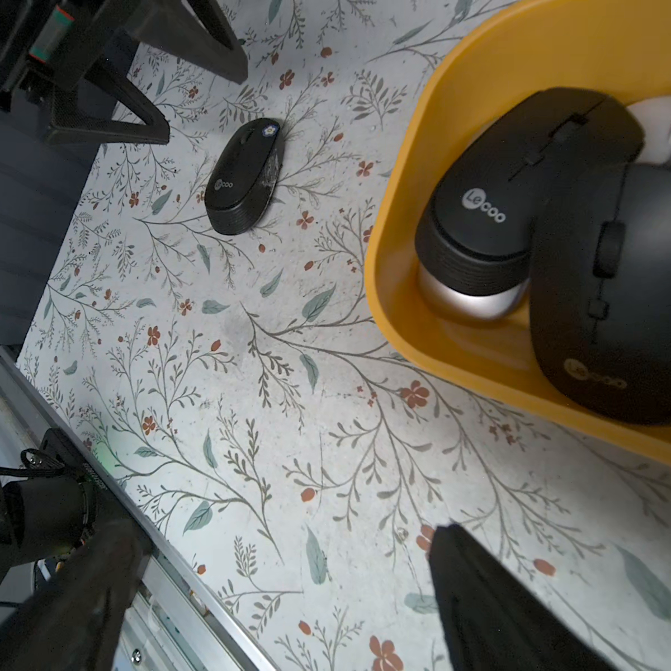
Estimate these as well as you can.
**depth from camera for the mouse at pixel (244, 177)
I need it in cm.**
30.2 centimeters

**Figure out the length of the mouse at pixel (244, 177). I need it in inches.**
3.9 inches

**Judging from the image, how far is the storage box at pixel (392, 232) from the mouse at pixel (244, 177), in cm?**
15.6 centimeters

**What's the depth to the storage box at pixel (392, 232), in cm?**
19.2 centimeters

